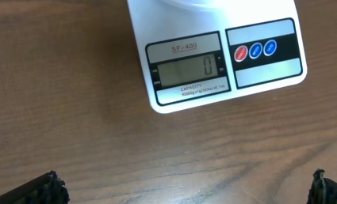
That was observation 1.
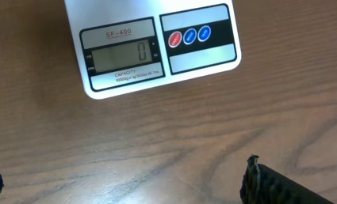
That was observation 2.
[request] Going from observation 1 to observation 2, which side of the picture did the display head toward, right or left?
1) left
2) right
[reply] 1) left
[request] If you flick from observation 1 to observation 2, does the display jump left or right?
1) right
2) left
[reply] 2) left
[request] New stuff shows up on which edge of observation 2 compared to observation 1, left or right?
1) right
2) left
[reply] 1) right
